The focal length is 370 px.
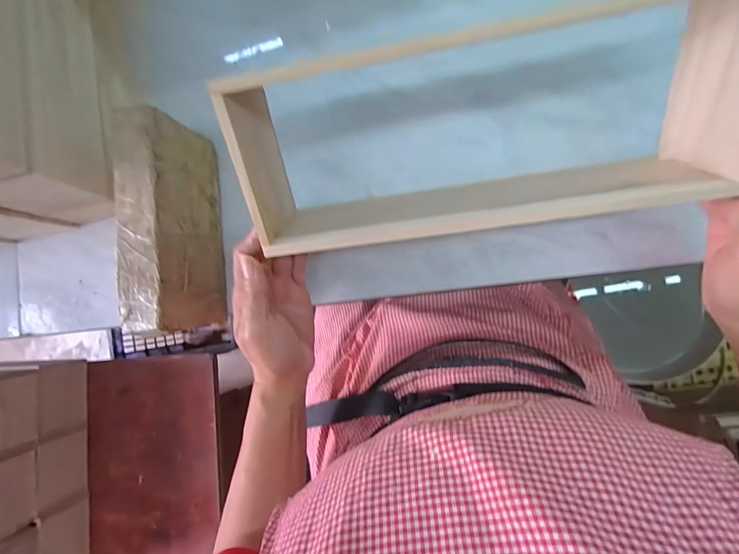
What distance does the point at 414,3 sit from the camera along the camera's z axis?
0.42 m

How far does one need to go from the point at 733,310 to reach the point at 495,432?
0.20 metres

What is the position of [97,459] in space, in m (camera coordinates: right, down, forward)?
(-0.526, 0.353, 0.721)

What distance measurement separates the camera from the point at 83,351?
1.28 meters

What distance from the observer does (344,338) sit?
0.48m

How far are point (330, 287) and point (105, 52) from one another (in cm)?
37.5

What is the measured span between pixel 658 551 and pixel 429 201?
0.978ft

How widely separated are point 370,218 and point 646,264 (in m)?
0.26

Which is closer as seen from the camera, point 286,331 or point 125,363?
point 286,331

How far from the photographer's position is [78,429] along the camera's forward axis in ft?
2.33

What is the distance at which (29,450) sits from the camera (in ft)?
2.07

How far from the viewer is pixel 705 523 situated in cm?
16.3

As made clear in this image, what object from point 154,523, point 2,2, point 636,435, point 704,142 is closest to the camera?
point 636,435

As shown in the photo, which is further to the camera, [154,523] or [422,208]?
[154,523]

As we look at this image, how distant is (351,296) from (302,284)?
55 mm

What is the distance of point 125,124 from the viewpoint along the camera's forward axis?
0.33 m

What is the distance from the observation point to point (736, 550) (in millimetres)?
154

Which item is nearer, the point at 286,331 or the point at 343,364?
the point at 286,331

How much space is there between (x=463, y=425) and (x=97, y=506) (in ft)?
2.71

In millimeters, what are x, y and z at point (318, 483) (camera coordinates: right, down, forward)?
(-34, 135, 245)

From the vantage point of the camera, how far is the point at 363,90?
0.40 meters

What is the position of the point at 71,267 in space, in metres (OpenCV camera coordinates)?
(-0.392, -0.012, 0.491)

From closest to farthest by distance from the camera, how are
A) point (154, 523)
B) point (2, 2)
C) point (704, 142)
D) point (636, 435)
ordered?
point (636, 435), point (704, 142), point (2, 2), point (154, 523)
